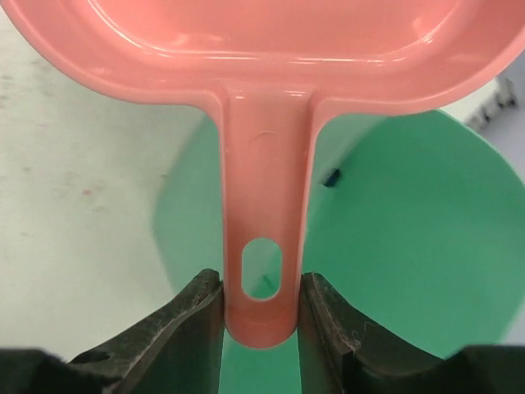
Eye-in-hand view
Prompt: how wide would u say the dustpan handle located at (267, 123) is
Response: Approx. 24 mm.

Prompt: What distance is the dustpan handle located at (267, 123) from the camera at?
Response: Approx. 113 mm.

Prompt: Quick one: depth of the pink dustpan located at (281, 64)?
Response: Approx. 122 mm.

